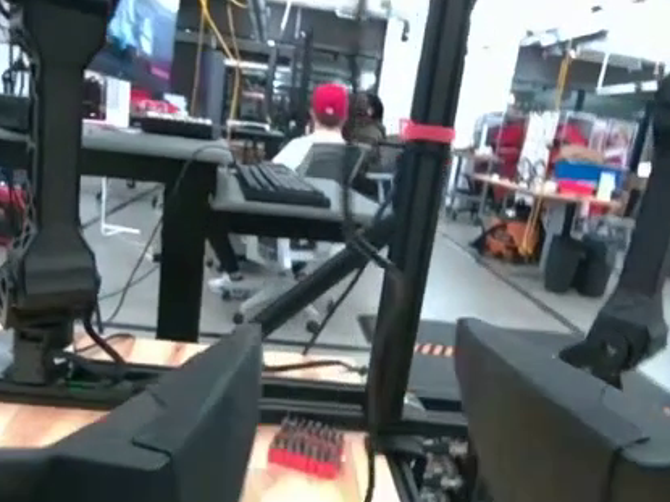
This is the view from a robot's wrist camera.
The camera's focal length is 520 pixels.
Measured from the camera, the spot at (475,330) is 4 in away.
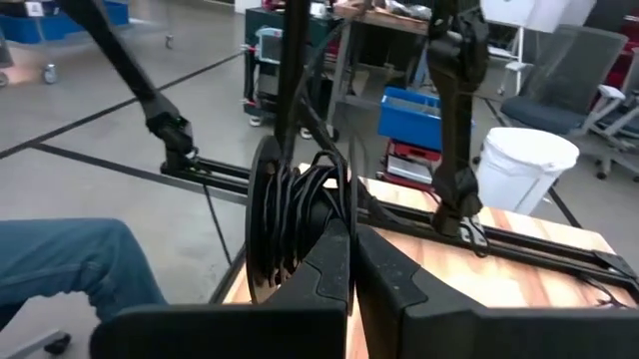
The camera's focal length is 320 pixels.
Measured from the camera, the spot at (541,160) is 62 in away.
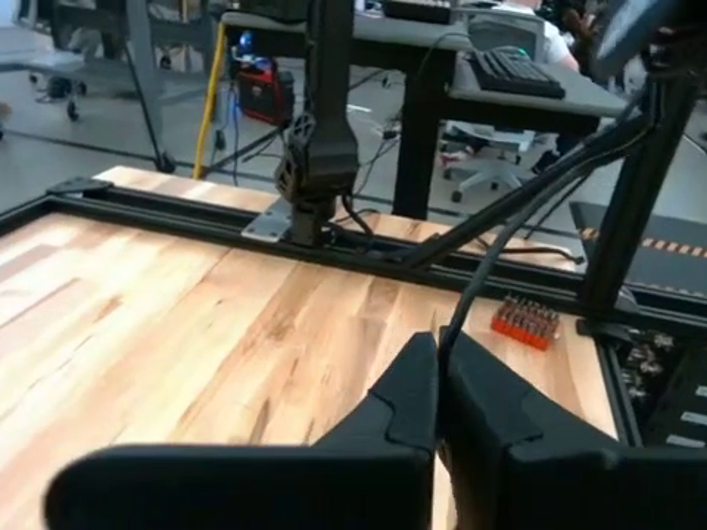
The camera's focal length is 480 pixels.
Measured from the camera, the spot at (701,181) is 127 in away.
